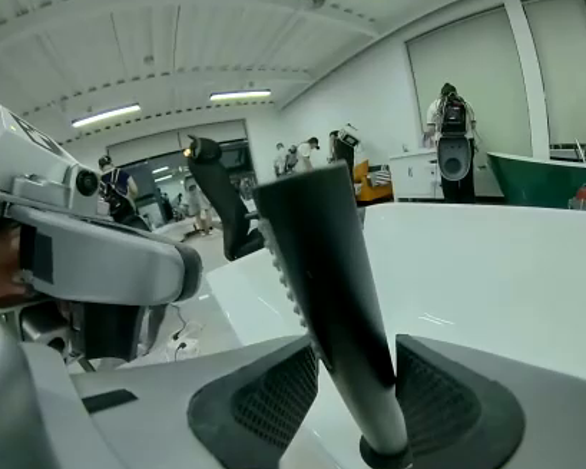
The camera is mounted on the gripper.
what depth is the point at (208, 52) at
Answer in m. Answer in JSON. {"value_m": 2.812}
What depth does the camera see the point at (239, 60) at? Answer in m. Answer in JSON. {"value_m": 3.286}
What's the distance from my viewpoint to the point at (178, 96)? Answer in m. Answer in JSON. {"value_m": 4.108}
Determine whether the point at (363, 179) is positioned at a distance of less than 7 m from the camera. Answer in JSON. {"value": true}
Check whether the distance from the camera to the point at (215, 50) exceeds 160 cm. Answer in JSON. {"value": true}
